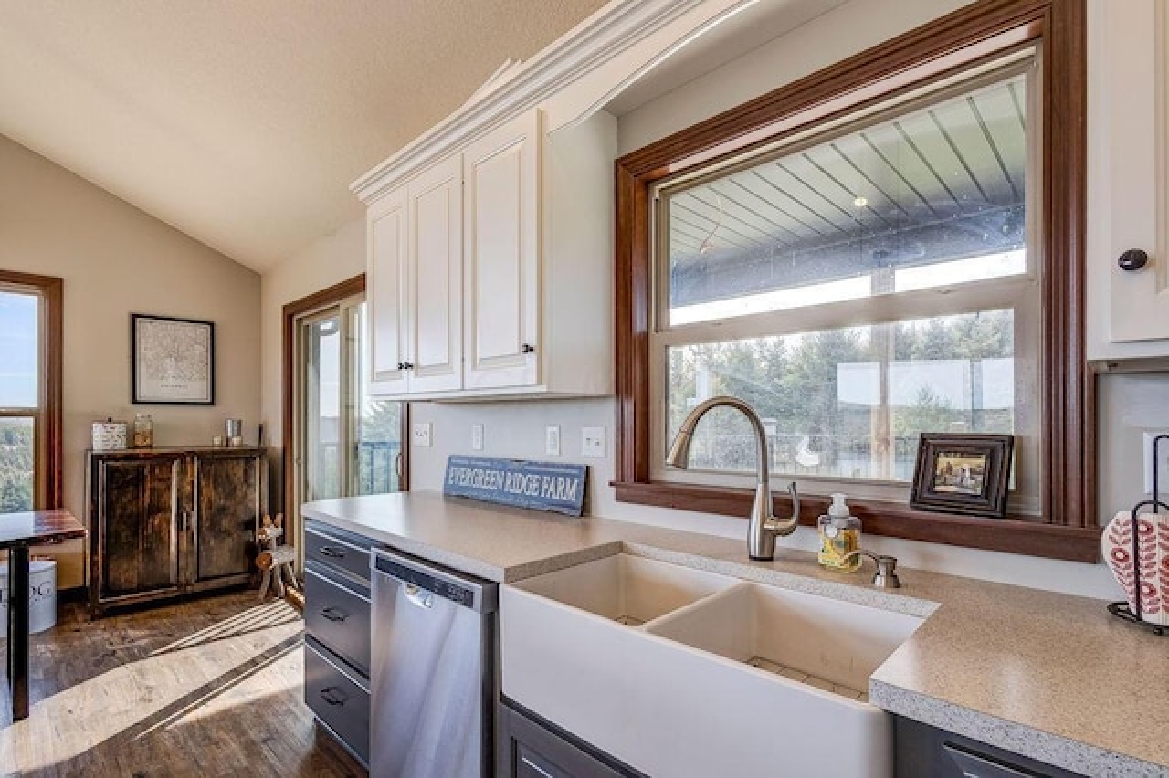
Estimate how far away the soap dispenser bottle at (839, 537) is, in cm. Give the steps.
Edge pixels: (839, 492), (839, 571)
Physical span ≈ 17.8 cm
Apparent span = 571 - 492 = 79 px
Focal length ≈ 600 px
Distance = focal length × physical span / apparent span = 600 × 17.8 / 79 = 135.2 cm
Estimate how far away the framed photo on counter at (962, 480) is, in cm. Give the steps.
Edge pixels: (913, 475), (1011, 475)
Physical span ≈ 21.8 cm
Apparent span = 1011 - 913 = 98 px
Distance = focal length × physical span / apparent span = 600 × 21.8 / 98 = 133.5 cm
